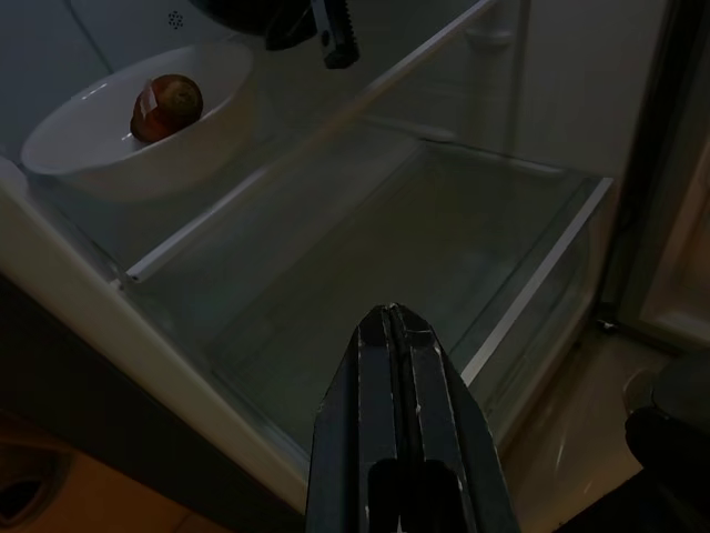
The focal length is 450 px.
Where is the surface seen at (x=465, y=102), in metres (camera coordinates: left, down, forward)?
(-0.134, -0.208, 0.551)

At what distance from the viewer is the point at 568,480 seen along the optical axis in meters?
0.573

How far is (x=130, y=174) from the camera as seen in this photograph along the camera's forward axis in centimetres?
24.4

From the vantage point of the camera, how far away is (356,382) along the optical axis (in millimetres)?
77

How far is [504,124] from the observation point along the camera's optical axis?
541 millimetres

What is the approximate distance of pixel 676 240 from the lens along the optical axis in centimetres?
50.5

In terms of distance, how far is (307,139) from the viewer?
0.960ft

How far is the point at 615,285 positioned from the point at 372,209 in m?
0.360

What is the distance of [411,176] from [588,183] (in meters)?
0.232

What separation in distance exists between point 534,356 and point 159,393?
54.2cm

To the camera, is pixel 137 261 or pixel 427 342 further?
pixel 137 261

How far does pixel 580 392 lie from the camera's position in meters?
0.646

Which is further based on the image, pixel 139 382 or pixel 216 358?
pixel 216 358

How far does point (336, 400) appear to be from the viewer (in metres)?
0.077

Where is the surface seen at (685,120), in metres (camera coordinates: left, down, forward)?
(-0.321, -0.146, 0.427)

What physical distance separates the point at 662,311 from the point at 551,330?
147 mm

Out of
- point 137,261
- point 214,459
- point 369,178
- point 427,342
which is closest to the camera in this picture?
point 427,342

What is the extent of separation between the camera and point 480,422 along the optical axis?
7.3 centimetres

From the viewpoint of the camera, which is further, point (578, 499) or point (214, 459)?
point (578, 499)

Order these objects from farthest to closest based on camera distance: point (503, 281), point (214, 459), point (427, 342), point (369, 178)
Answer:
point (369, 178) → point (503, 281) → point (214, 459) → point (427, 342)

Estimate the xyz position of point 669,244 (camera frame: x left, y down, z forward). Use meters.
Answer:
(-0.365, -0.028, 0.511)

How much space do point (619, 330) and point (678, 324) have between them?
0.281 feet

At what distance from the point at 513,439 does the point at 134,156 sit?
1.942 ft
